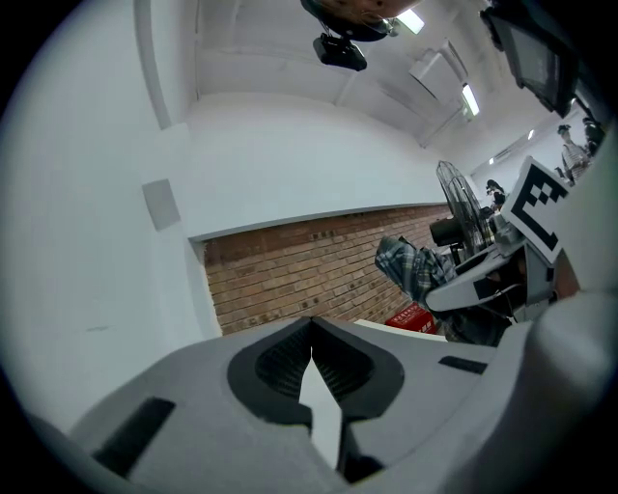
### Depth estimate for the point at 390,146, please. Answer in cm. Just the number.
170.7

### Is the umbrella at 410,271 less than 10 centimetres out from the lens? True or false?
false

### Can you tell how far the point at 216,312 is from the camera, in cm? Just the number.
70.1

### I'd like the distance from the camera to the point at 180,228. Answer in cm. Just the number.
57.7

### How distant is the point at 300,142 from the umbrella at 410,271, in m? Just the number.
1.310

